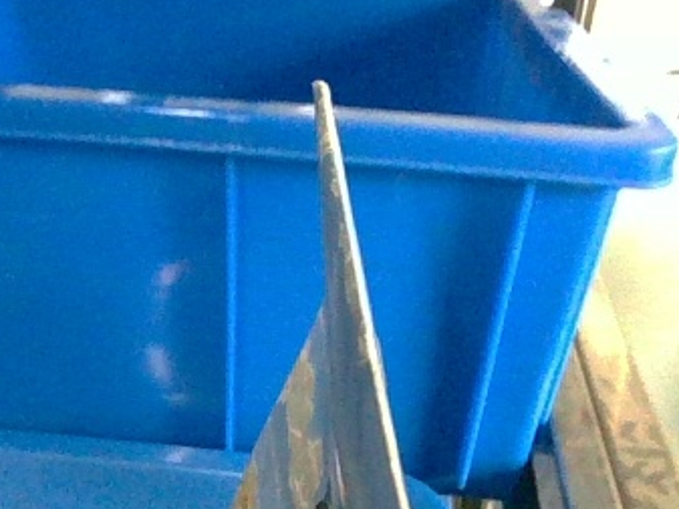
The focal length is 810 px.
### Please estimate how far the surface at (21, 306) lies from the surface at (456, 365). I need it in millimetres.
168 millimetres.

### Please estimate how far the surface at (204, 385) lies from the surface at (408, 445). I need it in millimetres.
87 millimetres.

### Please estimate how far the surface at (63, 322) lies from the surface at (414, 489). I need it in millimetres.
153 millimetres.

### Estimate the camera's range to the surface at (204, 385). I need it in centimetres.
31.5 centimetres.

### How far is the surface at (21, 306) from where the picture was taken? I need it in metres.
0.304 metres.

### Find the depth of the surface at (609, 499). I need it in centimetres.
32.3 centimetres.

